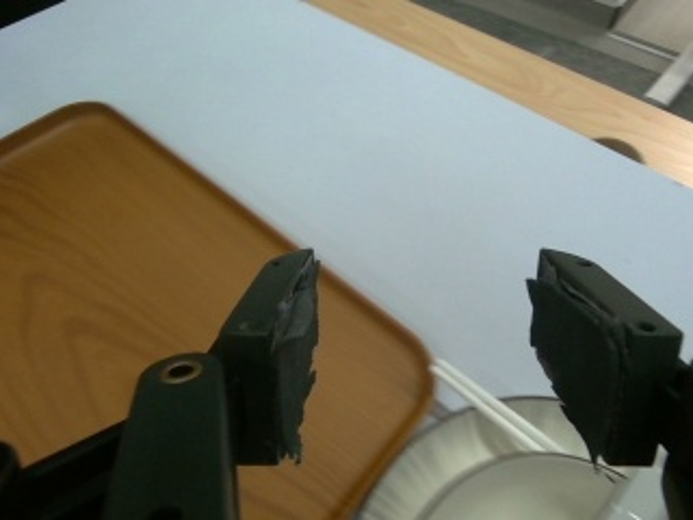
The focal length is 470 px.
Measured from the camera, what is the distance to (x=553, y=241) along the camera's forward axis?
1.003 ft

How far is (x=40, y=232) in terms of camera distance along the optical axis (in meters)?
0.342

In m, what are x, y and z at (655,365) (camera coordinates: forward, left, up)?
(0.067, -0.046, -0.016)

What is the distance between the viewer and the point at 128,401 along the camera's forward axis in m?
0.267

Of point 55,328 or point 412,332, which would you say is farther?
point 55,328

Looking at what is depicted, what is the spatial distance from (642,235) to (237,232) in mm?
275

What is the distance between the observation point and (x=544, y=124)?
1.200 ft

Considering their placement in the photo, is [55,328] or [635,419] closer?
[635,419]

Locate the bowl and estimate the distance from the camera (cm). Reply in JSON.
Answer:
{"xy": [529, 488], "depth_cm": 17.8}

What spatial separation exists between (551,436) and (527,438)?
1.2cm

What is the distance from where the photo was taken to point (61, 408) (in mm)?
270

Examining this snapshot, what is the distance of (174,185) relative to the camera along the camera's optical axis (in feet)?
1.172

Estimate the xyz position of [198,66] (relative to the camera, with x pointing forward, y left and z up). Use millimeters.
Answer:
(441, 134, 177)

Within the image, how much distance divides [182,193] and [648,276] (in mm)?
323

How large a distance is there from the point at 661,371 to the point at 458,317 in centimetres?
21.7

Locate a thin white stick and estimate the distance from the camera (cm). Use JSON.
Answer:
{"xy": [486, 406], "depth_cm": 22.2}

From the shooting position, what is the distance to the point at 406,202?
33.5 centimetres

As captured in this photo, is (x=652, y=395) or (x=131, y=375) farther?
(x=131, y=375)

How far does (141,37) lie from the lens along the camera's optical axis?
474mm
